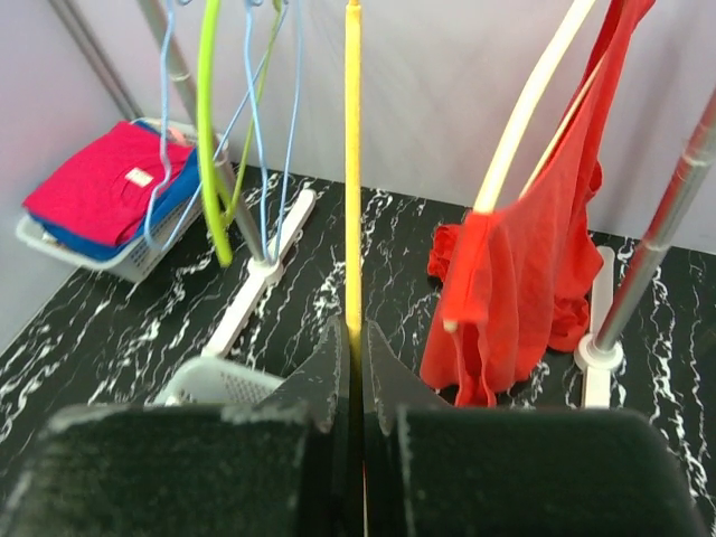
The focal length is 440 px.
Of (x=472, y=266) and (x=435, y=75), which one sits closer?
(x=472, y=266)

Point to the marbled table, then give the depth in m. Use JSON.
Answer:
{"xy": [392, 241], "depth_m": 0.788}

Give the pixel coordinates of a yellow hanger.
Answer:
(355, 169)

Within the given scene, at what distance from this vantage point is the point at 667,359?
1.992 feet

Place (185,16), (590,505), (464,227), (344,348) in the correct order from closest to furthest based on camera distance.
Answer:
(590,505), (344,348), (464,227), (185,16)

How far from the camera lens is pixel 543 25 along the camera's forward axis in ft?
1.714

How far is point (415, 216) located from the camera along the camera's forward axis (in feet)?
2.673

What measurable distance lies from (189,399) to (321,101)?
51.4 cm

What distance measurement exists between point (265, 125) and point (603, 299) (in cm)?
66.3

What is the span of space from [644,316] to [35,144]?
41.65 inches

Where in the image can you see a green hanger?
[207, 134]

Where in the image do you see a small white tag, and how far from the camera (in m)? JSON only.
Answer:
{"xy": [141, 175], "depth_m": 0.808}

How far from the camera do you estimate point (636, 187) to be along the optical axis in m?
0.651

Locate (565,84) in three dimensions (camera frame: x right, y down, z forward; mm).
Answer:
(266, -248, 569)

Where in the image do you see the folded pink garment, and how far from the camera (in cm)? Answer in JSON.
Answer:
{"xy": [95, 185], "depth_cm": 77.8}

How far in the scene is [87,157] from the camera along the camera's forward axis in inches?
31.70

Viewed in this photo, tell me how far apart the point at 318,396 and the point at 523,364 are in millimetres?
532

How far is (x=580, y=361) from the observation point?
607 millimetres

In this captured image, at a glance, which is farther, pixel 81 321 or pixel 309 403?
pixel 81 321

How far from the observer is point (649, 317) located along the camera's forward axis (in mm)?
646

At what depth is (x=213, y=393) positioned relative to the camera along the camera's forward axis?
0.601 metres

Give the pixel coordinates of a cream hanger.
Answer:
[524,106]

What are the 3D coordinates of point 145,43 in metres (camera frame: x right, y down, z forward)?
(-0.386, -0.411, 0.773)
